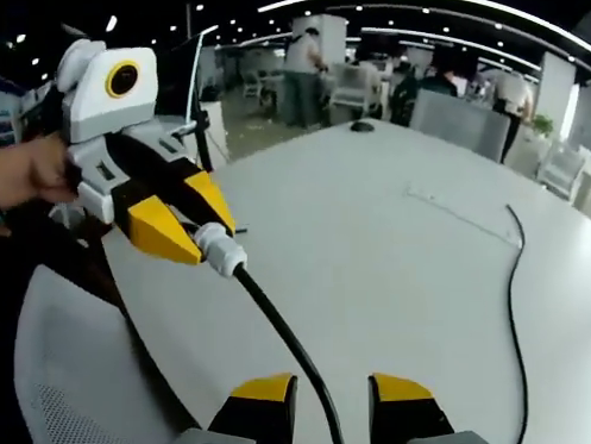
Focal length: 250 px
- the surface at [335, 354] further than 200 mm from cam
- Yes
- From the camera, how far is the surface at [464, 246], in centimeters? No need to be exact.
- 38 cm
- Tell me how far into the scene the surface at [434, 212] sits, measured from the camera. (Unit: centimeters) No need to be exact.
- 47 cm
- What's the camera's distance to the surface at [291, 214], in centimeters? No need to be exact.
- 48 cm
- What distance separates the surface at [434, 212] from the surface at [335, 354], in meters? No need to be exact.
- 0.38 m
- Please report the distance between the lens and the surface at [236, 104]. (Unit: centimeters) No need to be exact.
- 448 cm
